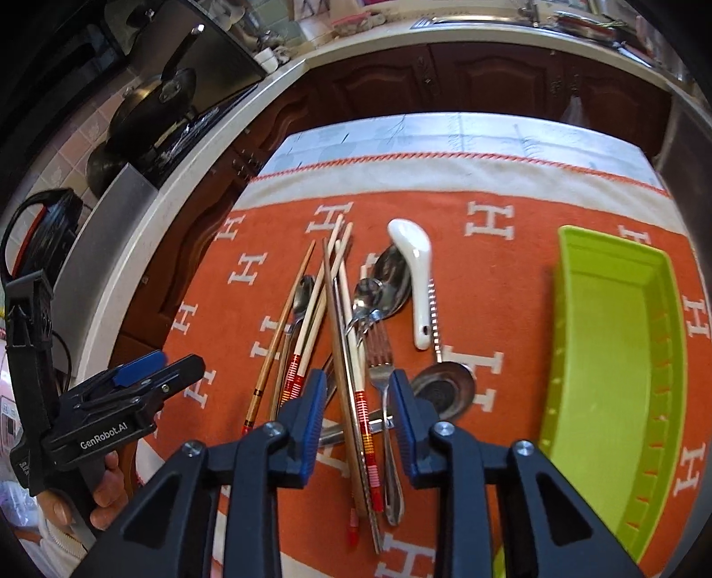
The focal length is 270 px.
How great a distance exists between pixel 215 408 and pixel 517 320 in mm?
292

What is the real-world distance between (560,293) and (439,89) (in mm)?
701

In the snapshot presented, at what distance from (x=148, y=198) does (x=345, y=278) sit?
0.40 m

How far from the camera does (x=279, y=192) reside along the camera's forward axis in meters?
0.36

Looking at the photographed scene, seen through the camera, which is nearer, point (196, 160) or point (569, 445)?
point (569, 445)

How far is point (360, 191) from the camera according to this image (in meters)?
0.30

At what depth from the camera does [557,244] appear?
0.19m

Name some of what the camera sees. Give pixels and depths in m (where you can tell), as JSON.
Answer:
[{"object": "fork", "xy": [382, 355], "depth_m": 0.207}, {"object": "orange cloth", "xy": [511, 276], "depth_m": 0.199}, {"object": "green tray", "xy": [565, 355], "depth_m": 0.123}, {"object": "table", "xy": [489, 129], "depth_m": 0.292}, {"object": "white ceramic spoon", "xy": [416, 266], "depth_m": 0.209}, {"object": "black pan", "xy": [153, 100]}]

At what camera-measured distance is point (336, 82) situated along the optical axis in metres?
0.60

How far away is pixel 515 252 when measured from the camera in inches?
8.11

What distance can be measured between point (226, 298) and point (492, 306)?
28.5cm

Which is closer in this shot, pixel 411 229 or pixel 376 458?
pixel 376 458

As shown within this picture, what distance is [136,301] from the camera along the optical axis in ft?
1.07

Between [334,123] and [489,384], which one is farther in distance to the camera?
[334,123]

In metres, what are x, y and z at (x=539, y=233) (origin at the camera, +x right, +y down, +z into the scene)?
(0.168, -0.068, 0.205)

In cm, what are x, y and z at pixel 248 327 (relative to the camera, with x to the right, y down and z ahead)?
(-11.3, 2.2, 27.0)

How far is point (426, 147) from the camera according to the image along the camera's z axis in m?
0.31

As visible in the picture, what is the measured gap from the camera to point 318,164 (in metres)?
0.36
